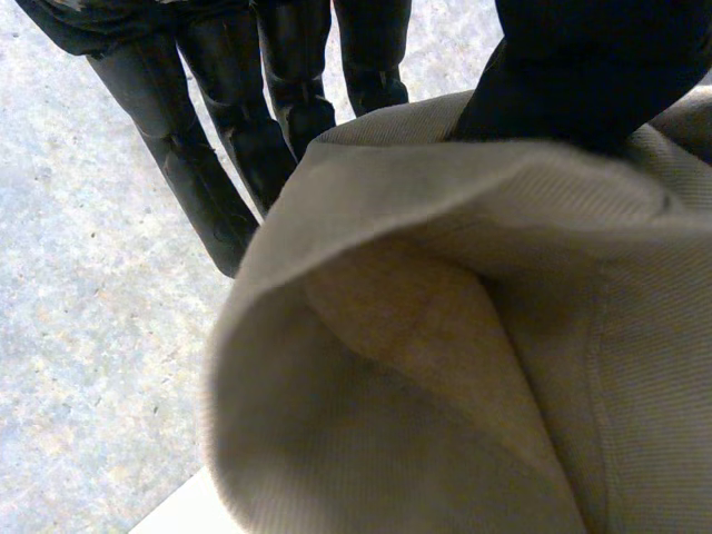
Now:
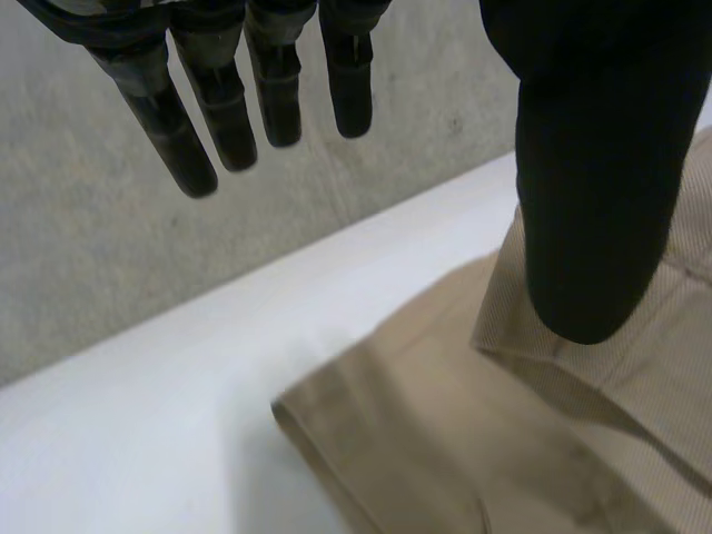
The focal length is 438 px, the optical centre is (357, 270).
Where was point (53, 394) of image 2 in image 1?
out of view
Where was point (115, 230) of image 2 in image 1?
[98, 436]
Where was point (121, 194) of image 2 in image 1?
[99, 398]
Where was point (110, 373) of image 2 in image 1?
out of view
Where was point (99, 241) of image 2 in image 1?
[85, 452]
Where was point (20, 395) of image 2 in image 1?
out of view
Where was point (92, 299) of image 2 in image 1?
[87, 512]
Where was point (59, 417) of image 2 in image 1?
out of view
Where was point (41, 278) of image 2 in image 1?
[30, 508]
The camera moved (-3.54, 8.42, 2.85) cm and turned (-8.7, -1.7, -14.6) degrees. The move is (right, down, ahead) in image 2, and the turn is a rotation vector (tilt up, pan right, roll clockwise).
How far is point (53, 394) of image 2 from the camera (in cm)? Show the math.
Match in image 1: out of view, so can't triangulate
Depth ≈ 45.3 cm
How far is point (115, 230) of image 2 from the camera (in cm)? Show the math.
Match in image 1: (98, 436)
Lens distortion: small
Without the rotation = (98, 436) rotated by (8.7, 1.7, 14.6) degrees = (100, 298)
Shift in y = 298 - 230 = 68 px
Pixels from centre = 298 - 270 = 28 px
Depth = (focal length · move down - pixels from centre · move ahead) / shift = (438 · 8.42 - 28 · 2.85) / 68 = (3687.96 - 79.8) / 68 = 3608.16 / 68 = 53.1 cm
